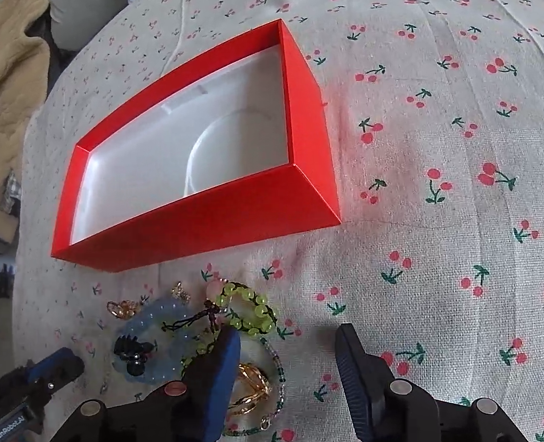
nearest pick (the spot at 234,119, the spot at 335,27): The spot at 234,119.
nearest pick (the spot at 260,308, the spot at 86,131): The spot at 260,308.
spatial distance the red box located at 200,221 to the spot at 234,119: 5.5 centimeters.
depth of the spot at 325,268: 12.8 centimeters.
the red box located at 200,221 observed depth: 12.2 centimeters.
